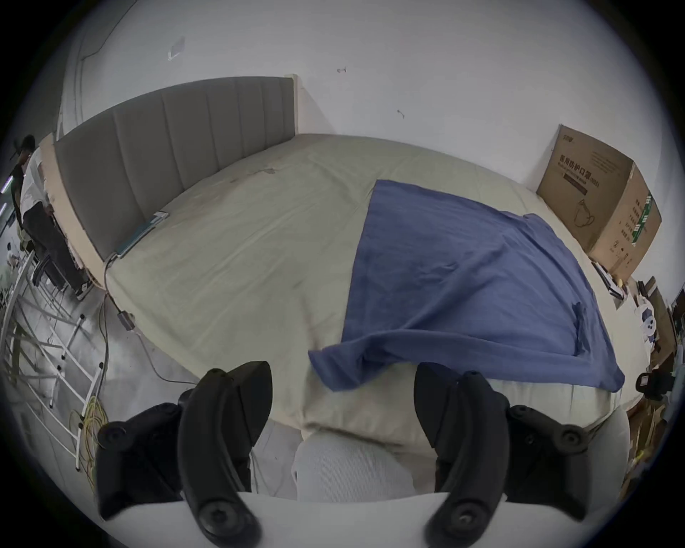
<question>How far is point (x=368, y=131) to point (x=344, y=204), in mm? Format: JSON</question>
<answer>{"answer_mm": 862}</answer>
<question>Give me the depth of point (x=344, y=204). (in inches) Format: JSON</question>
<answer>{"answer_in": 15.0}</answer>
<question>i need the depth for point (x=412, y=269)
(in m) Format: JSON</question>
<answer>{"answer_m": 0.266}</answer>
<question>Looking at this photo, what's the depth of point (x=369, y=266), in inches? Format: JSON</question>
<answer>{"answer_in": 10.5}</answer>
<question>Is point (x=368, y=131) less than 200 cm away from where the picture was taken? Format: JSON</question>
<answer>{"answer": true}</answer>
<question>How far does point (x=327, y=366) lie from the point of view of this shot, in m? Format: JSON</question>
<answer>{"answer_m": 0.166}</answer>
